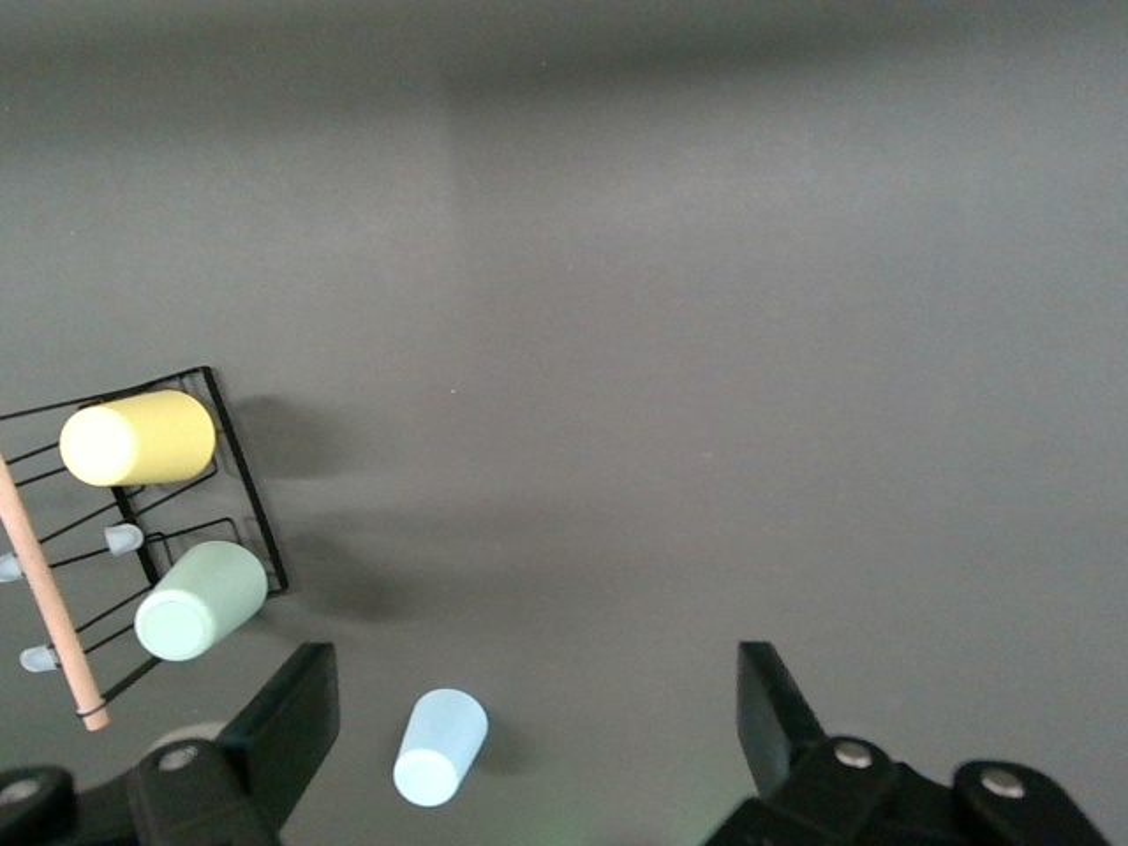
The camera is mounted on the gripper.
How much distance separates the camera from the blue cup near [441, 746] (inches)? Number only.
23.3
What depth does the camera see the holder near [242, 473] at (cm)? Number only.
63.1
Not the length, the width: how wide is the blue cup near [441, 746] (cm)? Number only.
6.7
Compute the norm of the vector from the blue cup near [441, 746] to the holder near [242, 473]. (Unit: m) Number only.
0.307
